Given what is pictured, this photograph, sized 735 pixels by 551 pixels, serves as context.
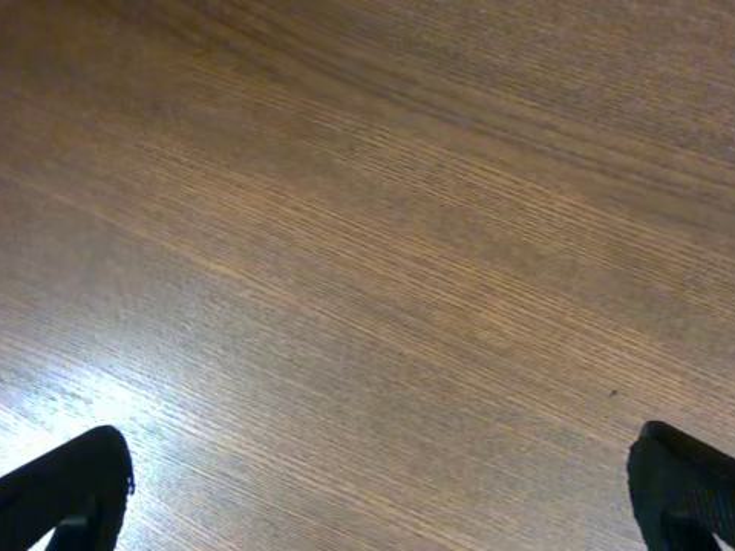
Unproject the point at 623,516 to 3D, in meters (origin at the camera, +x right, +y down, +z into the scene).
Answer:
(0.110, 0.104, 0.206)

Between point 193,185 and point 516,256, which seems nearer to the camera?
point 516,256

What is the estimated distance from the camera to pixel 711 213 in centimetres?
20.9

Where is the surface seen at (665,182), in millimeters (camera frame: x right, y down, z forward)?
(132, -41, 214)

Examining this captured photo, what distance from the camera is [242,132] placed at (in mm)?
252

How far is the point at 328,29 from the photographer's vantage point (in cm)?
24.8

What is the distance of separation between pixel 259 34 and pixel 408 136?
95 mm

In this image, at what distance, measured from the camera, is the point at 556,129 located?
8.83 inches

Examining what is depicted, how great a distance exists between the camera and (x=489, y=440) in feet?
0.719

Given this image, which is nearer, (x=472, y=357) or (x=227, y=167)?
(x=472, y=357)

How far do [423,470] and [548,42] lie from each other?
20.6 centimetres

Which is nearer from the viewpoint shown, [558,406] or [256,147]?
[558,406]

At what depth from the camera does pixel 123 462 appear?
0.095 meters

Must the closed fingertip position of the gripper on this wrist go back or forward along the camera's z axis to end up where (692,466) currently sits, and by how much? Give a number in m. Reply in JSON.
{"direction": "back", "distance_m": 0.019}

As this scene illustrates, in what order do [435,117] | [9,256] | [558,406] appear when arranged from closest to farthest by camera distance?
[558,406], [435,117], [9,256]

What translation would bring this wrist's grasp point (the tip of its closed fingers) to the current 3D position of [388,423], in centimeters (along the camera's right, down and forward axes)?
(0.6, 3.4, 13.3)

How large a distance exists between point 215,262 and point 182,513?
0.122m

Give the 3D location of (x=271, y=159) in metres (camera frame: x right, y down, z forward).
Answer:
(-0.047, -0.057, 0.248)

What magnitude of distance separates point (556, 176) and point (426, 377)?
10.9 cm

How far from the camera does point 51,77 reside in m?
0.275

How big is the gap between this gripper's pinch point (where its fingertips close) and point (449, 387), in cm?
13.4

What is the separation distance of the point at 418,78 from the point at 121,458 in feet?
0.674

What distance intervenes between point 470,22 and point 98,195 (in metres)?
0.207

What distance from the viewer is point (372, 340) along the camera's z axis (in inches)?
9.14

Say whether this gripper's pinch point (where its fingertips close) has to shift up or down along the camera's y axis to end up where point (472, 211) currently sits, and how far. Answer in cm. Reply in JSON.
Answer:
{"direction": "up", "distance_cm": 6.3}

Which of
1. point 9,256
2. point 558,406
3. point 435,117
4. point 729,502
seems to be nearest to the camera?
point 729,502

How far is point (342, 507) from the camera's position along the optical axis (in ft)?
0.751
